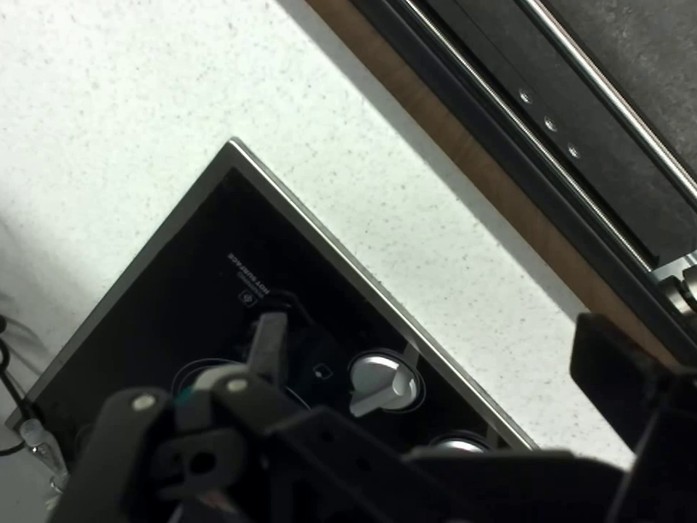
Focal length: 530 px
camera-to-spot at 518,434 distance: 32.0 cm
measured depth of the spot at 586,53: 46.0 cm
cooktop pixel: 208,292
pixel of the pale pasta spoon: not in the image
